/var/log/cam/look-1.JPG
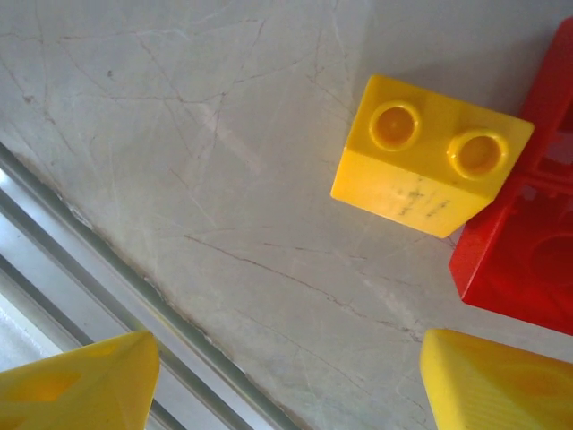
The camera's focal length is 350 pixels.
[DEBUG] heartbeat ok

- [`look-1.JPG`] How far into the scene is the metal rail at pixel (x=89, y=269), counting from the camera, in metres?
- That's 0.141 meters.
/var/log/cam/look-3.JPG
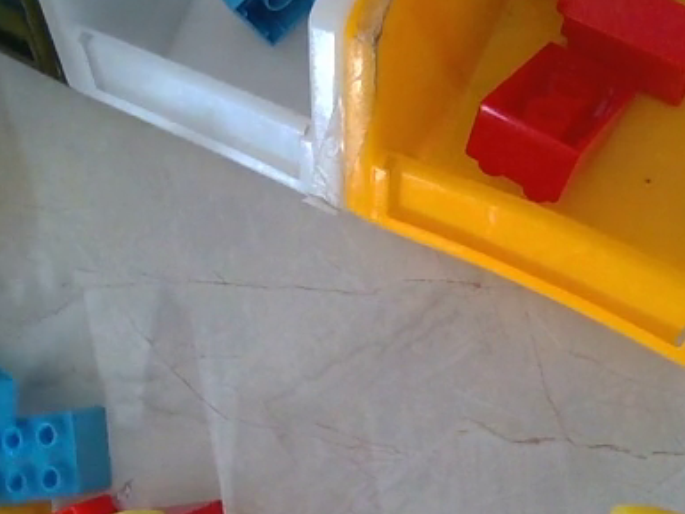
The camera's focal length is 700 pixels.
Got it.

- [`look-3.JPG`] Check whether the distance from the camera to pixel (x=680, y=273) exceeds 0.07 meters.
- yep
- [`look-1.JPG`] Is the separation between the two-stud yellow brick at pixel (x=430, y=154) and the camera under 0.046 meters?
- nope
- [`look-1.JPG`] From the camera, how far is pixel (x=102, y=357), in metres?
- 0.075 meters from the camera.
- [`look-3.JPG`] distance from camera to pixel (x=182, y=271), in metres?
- It's about 0.275 meters away.
